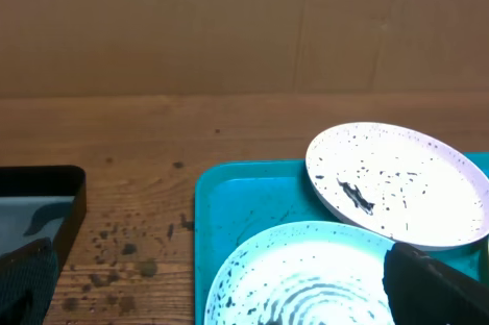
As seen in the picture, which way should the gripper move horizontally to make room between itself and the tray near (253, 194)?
Left.
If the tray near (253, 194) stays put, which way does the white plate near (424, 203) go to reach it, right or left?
Left.
